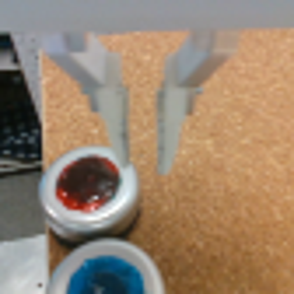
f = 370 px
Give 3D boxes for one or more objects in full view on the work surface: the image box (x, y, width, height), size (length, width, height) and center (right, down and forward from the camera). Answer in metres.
- silver jar with red contents: [38, 147, 102, 95], [0.063, 0.061, 0.041], [-0.038, 0.035, 0.255] m

